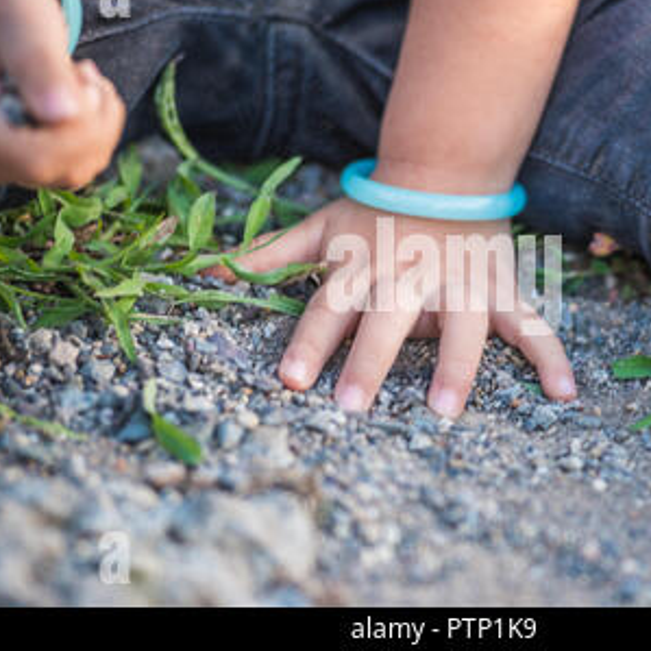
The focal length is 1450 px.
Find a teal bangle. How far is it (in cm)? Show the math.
Location: (425, 199)
Opposite edges: (340, 183), (521, 210)
Apparent size = sqrt((521 - 340)**2 + (210 - 183)**2) = 183 px
Real size ~ 5.5 cm
Distance from the camera = focal length * real size / apparent size = 1450 * 5.5 / 183 = 43.6 cm
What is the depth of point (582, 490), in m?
0.376
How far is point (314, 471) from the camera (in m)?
0.361
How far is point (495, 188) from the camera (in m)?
0.455
